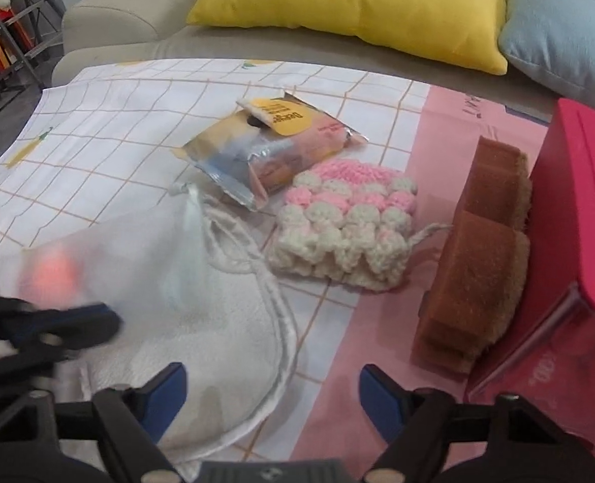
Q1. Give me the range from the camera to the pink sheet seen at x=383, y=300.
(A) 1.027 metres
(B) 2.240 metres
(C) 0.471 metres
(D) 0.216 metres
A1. (D)

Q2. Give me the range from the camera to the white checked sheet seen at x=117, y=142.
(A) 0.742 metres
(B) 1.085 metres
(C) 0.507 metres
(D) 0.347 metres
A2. (D)

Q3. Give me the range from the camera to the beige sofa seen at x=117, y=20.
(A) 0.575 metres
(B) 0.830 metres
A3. (A)

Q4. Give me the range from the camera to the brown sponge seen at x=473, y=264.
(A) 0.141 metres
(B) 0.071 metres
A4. (A)

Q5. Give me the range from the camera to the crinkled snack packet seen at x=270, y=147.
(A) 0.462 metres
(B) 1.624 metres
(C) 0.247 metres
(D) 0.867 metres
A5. (C)

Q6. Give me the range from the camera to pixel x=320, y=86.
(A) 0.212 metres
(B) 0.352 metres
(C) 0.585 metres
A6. (B)

